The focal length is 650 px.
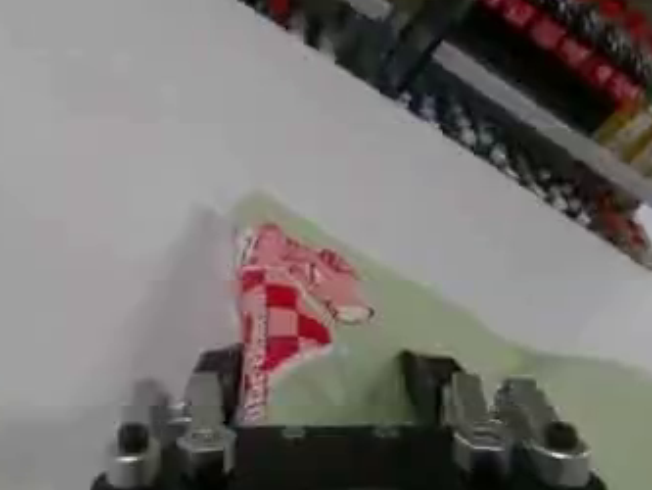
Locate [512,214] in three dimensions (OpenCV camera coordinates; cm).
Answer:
(14.6, -2.5, 52.2)

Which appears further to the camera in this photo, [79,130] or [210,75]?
[210,75]

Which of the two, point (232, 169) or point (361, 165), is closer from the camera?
point (232, 169)

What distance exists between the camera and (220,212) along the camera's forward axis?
11.24 inches

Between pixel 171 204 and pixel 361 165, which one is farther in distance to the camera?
pixel 361 165

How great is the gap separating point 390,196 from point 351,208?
5.0 cm

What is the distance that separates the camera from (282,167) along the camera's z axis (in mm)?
346

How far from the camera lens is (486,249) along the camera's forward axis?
1.439 ft

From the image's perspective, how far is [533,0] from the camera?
1212 mm

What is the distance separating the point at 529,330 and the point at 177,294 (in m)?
0.234

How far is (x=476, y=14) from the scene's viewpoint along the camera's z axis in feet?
4.017

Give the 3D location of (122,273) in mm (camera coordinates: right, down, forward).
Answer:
(-72, 10, 225)

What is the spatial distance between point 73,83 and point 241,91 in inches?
4.67

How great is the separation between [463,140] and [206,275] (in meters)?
1.165

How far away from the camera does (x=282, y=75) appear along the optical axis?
1.428ft

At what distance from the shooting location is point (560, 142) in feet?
4.485

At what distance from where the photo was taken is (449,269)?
381 millimetres

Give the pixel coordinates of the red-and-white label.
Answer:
[284, 306]
